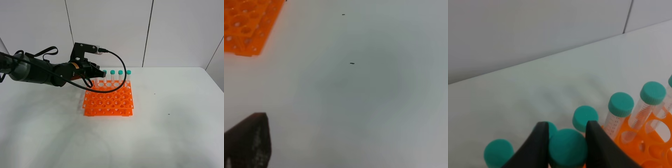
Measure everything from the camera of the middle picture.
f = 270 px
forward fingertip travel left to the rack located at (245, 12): 35.7 cm
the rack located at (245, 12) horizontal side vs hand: left
